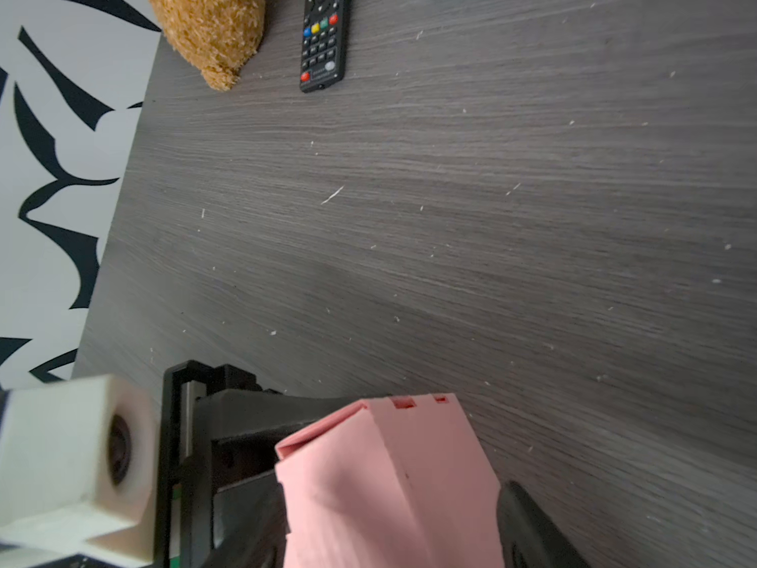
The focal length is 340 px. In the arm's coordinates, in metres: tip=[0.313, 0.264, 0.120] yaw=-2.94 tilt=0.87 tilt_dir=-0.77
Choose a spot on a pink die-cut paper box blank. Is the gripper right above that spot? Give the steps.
Pink die-cut paper box blank: at (387, 477)
Spot straight below the gripper: (406, 491)
Offset right in the image ≈ -0.005 m
Offset up in the image ≈ 0.003 m
Image right, in the arm's axes = (cos(yaw), sin(yaw)) = (cos(-2.94), sin(-2.94)) = (-0.980, -0.200)
Image up, in the arm's axes = (-sin(yaw), cos(yaw)) = (0.200, -0.980)
Move = offset right × image right + offset up × image up = -0.005 × (-0.980, -0.200) + 0.003 × (0.200, -0.980) = (0.005, -0.002) m
Goal = tip + move = (0.313, 0.264) + (0.005, -0.002) = (0.318, 0.262) m
Distance to move = √(0.005² + (-0.002)²) = 0.005 m
Lined up (within 0.02 m)? 0.005 < 0.02, so yes
